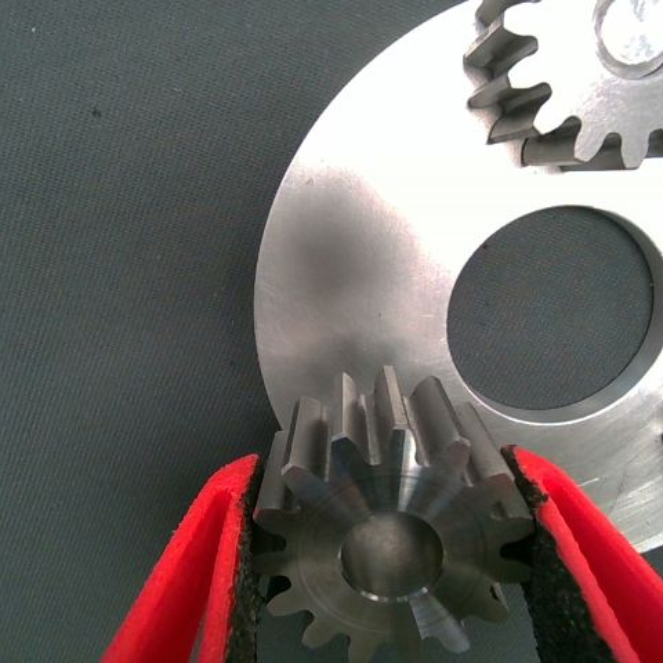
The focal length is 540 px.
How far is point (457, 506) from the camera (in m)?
0.077
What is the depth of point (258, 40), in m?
0.105
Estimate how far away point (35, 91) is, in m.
0.107
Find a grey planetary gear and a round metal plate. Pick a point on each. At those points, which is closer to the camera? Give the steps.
Grey planetary gear: pixel (392, 503), depth ≈ 7.7 cm
Round metal plate: pixel (395, 187), depth ≈ 10.6 cm
Compare the depths: 7.7 < 10.6
Closer to the camera: grey planetary gear
